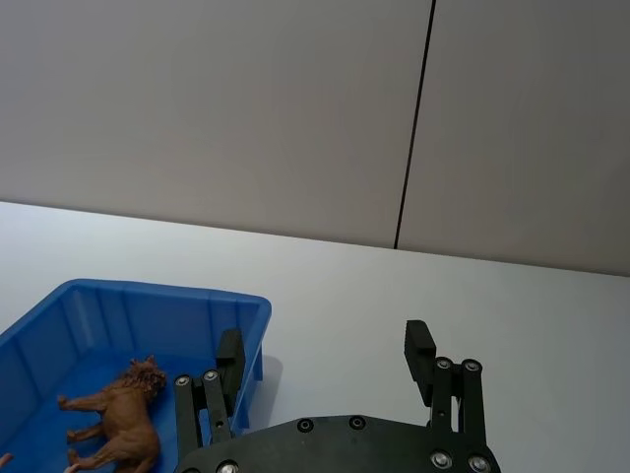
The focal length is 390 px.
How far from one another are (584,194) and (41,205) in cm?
78.4

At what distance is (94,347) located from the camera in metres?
0.346

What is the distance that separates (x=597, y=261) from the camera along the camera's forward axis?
51.0cm

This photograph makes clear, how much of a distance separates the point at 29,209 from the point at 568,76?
753mm

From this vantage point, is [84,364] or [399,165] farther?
[399,165]

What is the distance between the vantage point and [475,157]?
0.478 metres

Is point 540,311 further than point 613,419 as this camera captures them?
Yes

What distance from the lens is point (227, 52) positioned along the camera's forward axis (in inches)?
18.67

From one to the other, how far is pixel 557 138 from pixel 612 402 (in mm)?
285

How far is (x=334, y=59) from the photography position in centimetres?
45.8

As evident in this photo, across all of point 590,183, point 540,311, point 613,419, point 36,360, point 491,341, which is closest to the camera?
point 36,360

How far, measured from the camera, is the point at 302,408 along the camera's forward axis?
0.311m

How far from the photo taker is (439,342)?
385 millimetres

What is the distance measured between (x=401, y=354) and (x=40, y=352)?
302 millimetres

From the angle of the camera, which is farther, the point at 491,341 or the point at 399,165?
the point at 399,165

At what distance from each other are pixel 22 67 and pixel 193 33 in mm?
254

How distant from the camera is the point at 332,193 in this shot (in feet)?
1.759

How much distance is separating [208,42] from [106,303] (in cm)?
33.1

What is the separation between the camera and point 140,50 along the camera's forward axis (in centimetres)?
48.9

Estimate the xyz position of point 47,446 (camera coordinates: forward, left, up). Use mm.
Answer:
(266, 184, -145)

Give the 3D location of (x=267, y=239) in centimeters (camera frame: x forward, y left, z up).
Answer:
(55.5, 6.5, -0.4)

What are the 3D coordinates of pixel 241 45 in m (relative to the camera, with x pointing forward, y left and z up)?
(0.468, 0.087, 0.232)

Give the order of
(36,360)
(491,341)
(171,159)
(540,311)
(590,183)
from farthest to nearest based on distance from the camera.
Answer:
(171,159) → (590,183) → (540,311) → (491,341) → (36,360)
